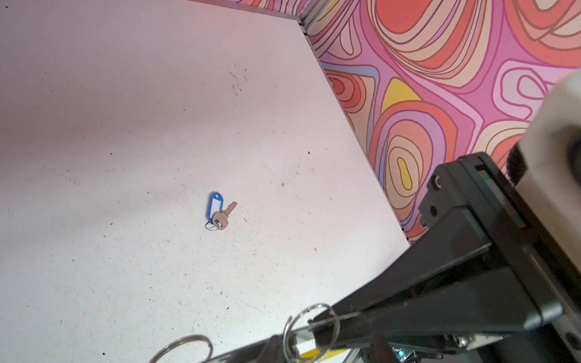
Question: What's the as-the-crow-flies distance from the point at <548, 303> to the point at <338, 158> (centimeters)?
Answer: Around 60.5 cm, point to point.

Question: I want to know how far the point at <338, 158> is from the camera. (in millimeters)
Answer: Approximately 677 mm.

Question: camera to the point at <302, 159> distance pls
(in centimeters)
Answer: It's about 60.2 cm away.

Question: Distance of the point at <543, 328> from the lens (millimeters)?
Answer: Maybe 93 mm.

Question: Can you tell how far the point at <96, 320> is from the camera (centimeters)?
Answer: Looks like 32.4 cm.

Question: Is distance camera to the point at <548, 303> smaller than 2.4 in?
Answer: No

